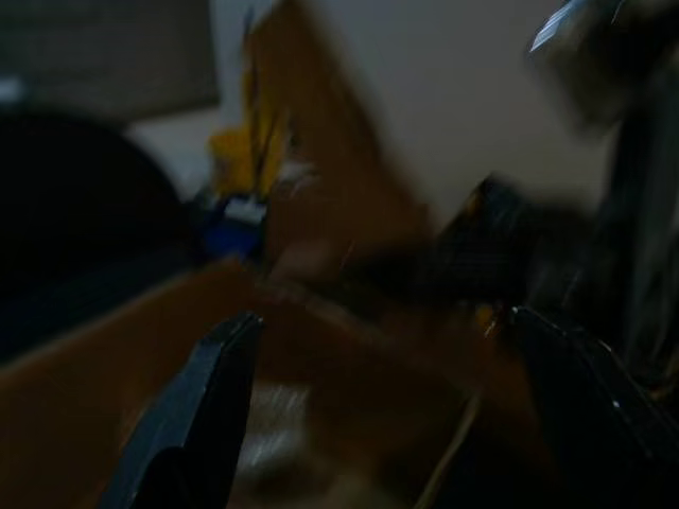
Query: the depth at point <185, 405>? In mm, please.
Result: 71 millimetres
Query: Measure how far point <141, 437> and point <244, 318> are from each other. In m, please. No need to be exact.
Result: 0.03 metres
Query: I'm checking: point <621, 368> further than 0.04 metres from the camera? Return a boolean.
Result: True
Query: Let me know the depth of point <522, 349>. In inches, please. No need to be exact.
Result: 4 inches
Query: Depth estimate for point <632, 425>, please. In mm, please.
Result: 67 millimetres
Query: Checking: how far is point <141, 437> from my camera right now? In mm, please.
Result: 67 millimetres
